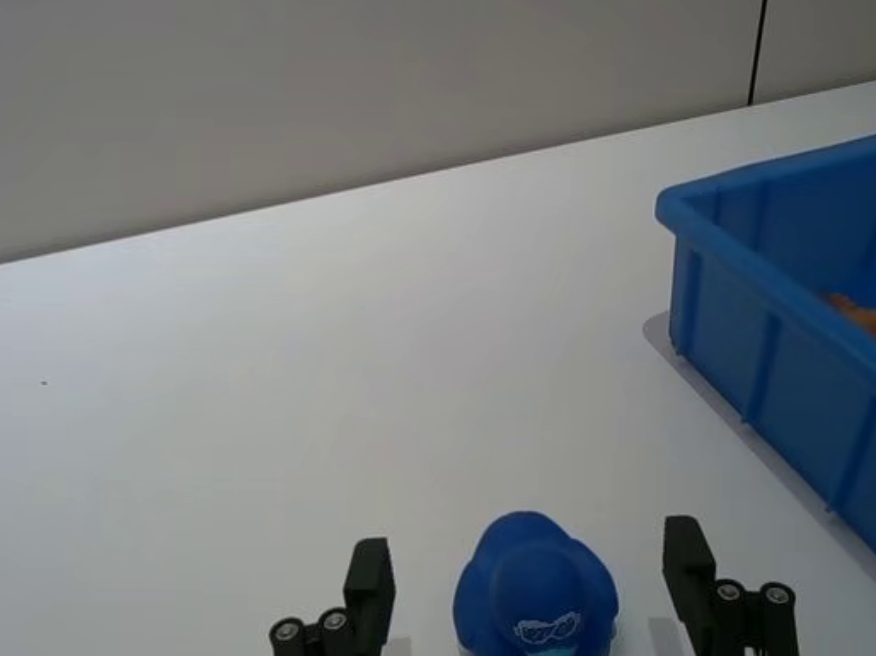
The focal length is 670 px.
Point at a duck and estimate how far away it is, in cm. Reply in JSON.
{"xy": [534, 598], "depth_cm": 16.0}
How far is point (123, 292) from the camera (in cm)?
35.6
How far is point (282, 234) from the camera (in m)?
0.401
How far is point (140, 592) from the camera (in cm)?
21.7
